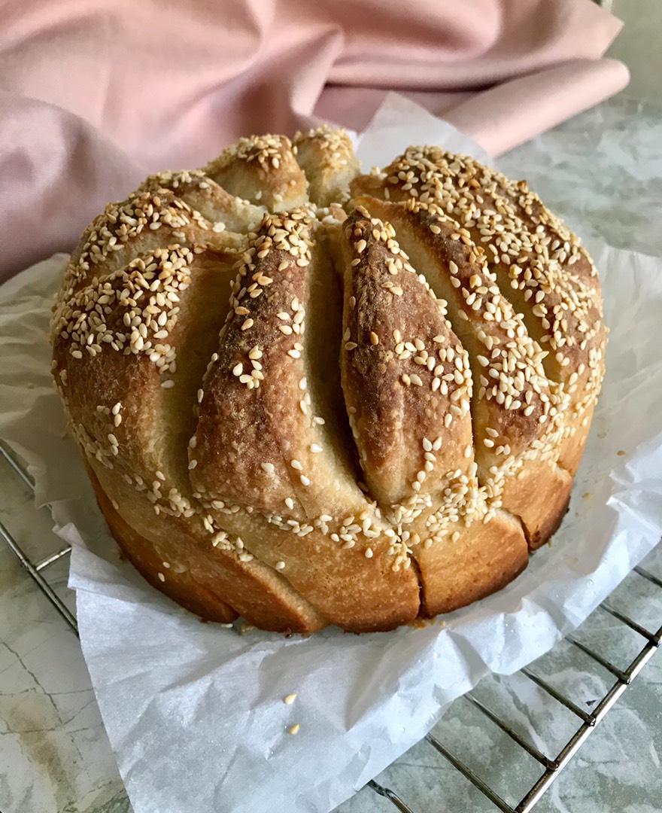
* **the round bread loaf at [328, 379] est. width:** 195 mm
